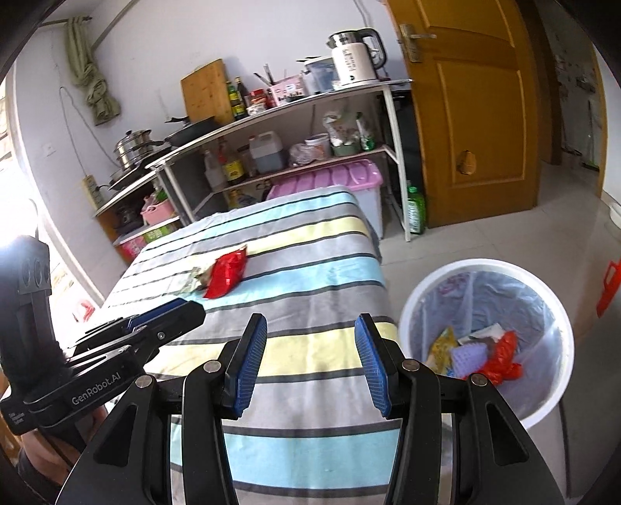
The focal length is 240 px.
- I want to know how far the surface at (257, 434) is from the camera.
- 157 mm
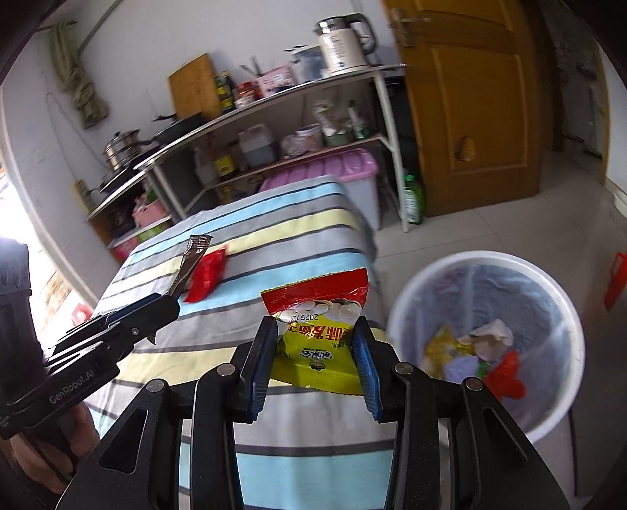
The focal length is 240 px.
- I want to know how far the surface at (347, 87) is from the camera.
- 968 mm
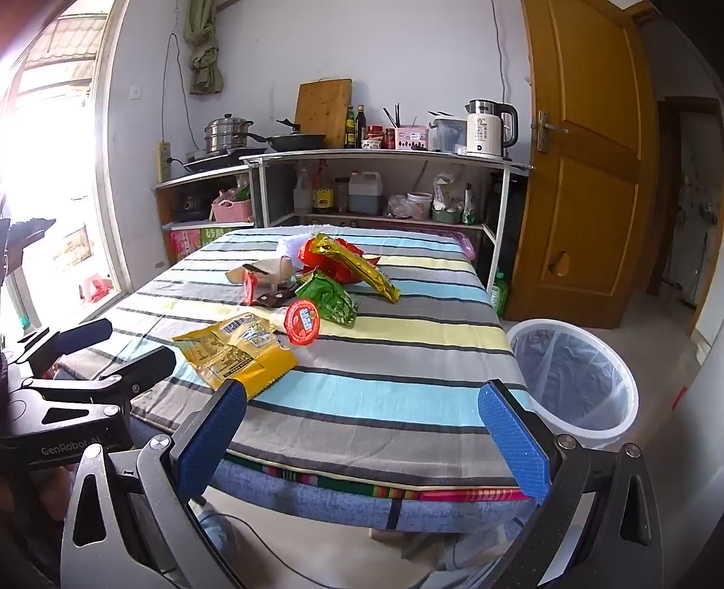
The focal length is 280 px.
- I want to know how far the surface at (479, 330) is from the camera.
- 306 mm
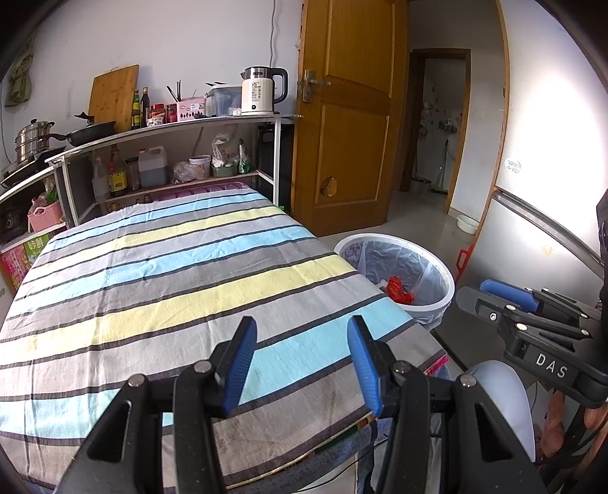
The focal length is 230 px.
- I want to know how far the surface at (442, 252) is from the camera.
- 1481 mm
